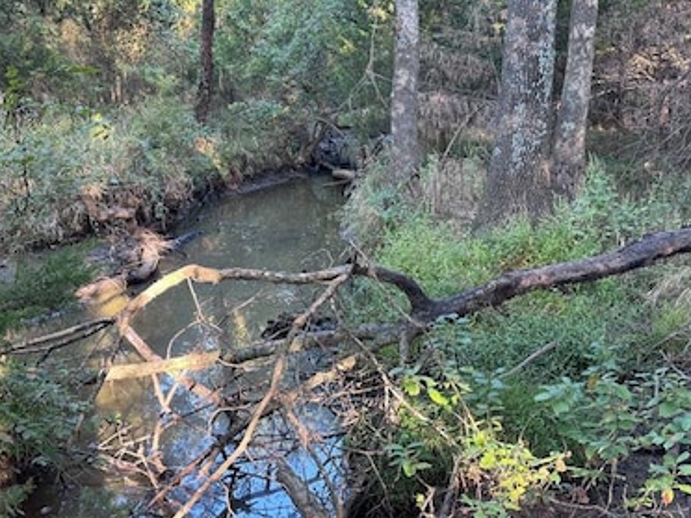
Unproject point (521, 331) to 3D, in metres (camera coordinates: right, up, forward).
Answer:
(1.21, -0.50, 5.32)

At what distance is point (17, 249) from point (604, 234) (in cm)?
661

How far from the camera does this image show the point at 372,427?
437 centimetres

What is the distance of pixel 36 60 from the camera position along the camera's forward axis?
44.6ft

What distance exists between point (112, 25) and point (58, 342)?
44.9 ft

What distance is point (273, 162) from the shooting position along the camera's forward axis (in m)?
16.9

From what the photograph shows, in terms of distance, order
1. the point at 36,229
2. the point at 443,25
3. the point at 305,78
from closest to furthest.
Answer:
the point at 36,229
the point at 443,25
the point at 305,78

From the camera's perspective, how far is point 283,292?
9368 mm

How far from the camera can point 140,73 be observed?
1674 cm

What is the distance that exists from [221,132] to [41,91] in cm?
346

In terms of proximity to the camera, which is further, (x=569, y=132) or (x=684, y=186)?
(x=569, y=132)

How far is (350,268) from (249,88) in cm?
1503

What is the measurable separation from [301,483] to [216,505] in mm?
1738

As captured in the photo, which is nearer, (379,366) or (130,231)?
(379,366)

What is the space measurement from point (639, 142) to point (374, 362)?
16.0 feet

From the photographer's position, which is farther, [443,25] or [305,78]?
[305,78]

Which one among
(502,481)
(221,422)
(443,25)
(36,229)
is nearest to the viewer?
(502,481)

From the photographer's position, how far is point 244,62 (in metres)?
18.1

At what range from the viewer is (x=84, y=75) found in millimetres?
14548

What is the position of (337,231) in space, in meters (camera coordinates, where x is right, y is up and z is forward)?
(-0.13, 0.42, 12.03)

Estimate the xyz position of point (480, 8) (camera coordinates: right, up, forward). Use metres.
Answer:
(2.12, 3.92, 12.45)

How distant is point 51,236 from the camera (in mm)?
10541

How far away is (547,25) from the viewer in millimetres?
7629
